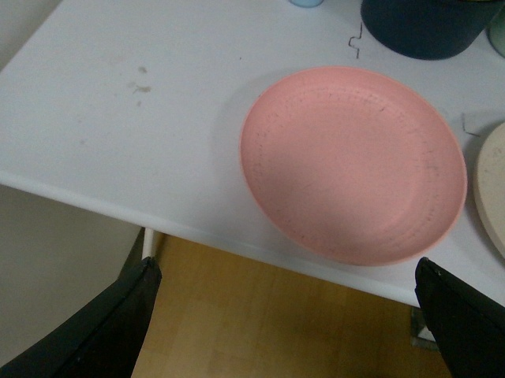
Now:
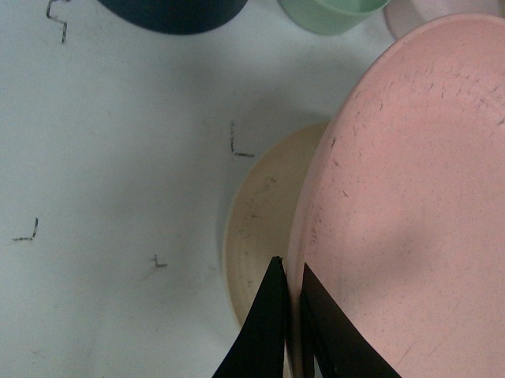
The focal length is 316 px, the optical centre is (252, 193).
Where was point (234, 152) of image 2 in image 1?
[465, 131]
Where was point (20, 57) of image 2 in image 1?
[335, 63]
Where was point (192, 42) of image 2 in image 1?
[432, 65]
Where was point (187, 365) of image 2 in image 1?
[438, 257]
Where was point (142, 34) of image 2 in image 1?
[401, 58]
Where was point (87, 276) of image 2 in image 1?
[372, 183]
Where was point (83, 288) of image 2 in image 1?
[370, 190]
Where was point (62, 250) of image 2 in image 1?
[358, 165]
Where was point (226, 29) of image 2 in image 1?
[454, 59]
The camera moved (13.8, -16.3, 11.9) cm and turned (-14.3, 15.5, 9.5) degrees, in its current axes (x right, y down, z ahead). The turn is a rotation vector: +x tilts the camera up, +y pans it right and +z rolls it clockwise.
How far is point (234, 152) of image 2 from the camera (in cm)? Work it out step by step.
Same point in image 1: (465, 131)
Lens distortion: small
With the camera's turn undone = (465, 131) rotated by (14.3, -15.5, -9.5) degrees = (352, 30)
Shift in y = 30 − 152 = -122 px
Pixels from centre = 30 − 193 = -163 px
Depth = (focal length × move down − pixels from centre × move ahead) ÷ shift = (316 × (-16.3) − (-163) × 11.9) ÷ (-122) = (-5150.8 − (-1939.7)) ÷ (-122) = -3211.1 ÷ (-122) = 26.3 cm
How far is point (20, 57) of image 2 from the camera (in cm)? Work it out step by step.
Same point in image 1: (335, 63)
Lens distortion: small
With the camera's turn undone = (335, 63) rotated by (14.3, -15.5, -9.5) degrees = (221, -44)
Shift in x = 221 − 20 = 201 px
Pixels from centre = 221 − 252 = -31 px
Depth = (focal length × move right − pixels from centre × move ahead) ÷ shift = (316 × 13.8 − (-31) × 11.9) ÷ 201 = (4360.8 − (-368.9)) ÷ 201 = 4729.7 ÷ 201 = 23.5 cm
